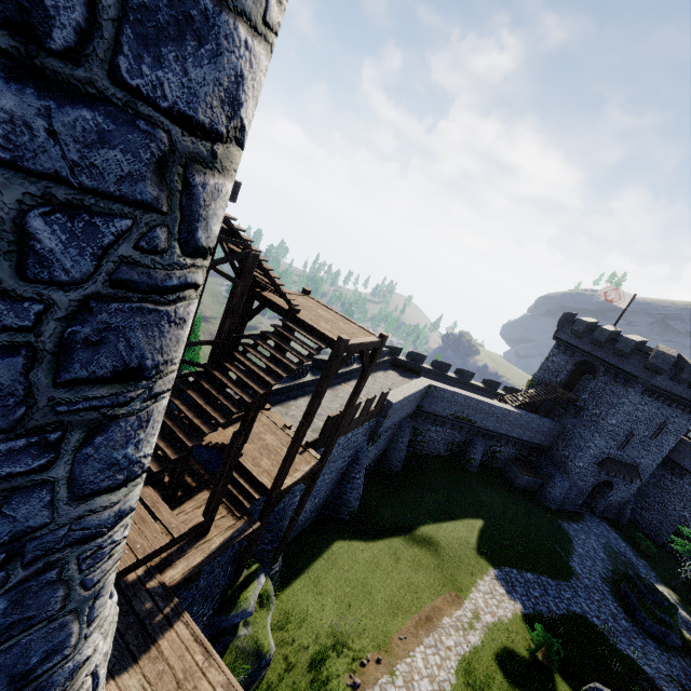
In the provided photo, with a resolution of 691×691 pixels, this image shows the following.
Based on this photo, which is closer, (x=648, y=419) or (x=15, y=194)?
(x=15, y=194)

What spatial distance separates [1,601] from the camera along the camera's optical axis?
2.17 metres

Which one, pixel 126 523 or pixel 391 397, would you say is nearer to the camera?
pixel 126 523

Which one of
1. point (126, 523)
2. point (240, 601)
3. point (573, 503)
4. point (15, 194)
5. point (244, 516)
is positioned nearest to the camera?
point (15, 194)

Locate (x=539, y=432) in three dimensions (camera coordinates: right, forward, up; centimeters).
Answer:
(1912, 3409, -858)

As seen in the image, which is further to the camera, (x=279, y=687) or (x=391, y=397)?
(x=391, y=397)

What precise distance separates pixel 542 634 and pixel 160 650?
19435mm

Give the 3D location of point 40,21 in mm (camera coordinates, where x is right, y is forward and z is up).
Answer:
(-1010, 1144, 1074)

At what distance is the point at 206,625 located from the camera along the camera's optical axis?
11695mm

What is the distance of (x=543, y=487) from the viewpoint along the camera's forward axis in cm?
3378

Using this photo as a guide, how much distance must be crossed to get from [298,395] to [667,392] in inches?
1286

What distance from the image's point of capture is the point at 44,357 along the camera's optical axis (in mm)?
1666

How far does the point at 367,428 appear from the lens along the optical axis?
22.1m

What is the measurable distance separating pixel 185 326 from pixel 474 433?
34634mm

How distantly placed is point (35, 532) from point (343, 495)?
22858 millimetres

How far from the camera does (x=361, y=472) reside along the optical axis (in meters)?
23.1

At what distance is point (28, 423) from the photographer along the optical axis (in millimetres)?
1760

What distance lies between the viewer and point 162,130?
1.58 meters

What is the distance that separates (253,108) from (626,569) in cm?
4061

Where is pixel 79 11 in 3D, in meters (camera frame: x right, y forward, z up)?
(-0.92, 1.20, 1.16)

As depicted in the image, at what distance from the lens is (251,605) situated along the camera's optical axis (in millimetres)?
12656

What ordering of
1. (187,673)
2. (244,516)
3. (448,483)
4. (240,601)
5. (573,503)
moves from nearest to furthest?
(187,673) < (244,516) < (240,601) < (448,483) < (573,503)

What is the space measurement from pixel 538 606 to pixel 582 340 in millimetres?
25179
